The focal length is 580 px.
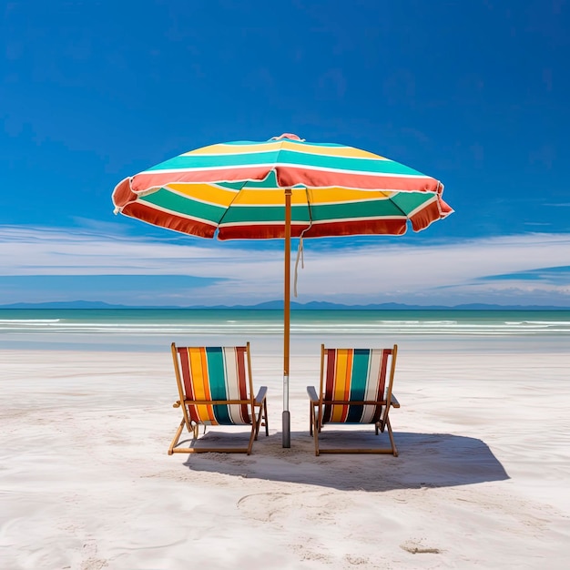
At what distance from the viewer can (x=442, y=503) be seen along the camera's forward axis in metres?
3.51

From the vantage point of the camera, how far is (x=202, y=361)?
15.0 feet

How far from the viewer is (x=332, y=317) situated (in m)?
59.7

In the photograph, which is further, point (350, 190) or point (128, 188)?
point (350, 190)

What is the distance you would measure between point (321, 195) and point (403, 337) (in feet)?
57.9

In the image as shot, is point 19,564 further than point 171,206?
No

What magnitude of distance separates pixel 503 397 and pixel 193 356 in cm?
484

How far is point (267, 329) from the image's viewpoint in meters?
31.5

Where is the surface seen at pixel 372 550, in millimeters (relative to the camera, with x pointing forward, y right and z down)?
(2820, 429, 1295)

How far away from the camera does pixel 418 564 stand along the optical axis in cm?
267

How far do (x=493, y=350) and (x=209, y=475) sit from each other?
44.9 ft

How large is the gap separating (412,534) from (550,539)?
71cm

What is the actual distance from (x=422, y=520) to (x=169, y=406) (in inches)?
168

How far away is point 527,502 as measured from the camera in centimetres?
359

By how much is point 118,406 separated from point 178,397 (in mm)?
919

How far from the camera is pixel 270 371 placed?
10.7m

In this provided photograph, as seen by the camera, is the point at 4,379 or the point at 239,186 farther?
the point at 4,379

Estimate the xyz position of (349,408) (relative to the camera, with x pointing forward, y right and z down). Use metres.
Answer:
(4.71, 0.52, 1.01)

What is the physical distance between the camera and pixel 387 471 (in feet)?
13.9

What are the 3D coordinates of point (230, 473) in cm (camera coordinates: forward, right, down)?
(412, -39, 135)

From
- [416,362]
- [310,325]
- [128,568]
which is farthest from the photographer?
[310,325]

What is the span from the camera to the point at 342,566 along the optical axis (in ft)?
8.64

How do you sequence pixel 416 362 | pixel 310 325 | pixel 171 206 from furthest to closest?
pixel 310 325 → pixel 416 362 → pixel 171 206
